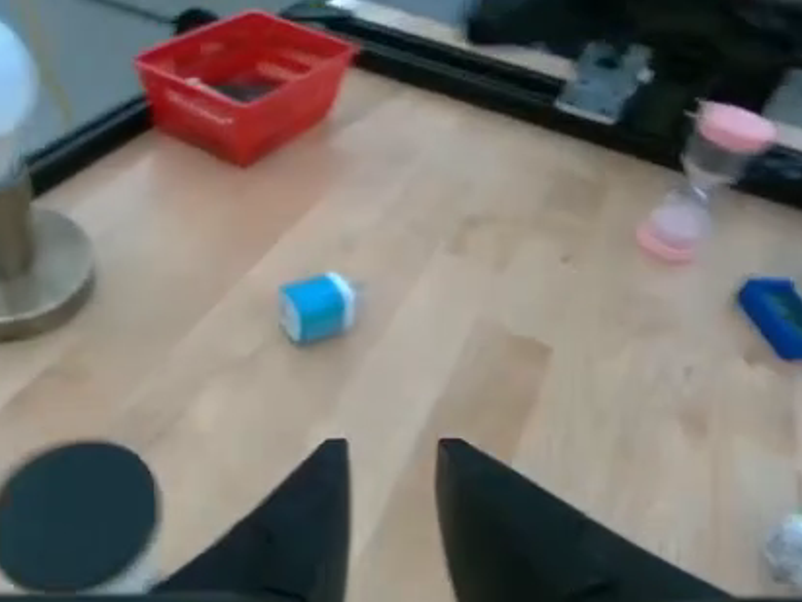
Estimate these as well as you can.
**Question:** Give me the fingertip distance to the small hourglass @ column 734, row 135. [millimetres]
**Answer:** around 398 mm

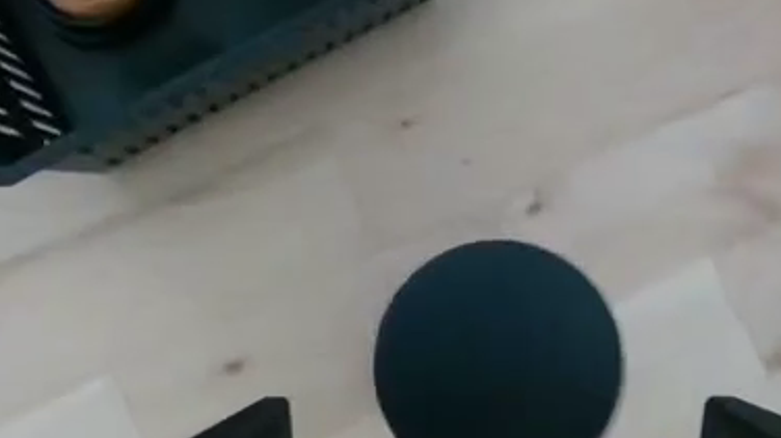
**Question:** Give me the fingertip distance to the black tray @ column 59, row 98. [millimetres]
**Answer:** around 190 mm

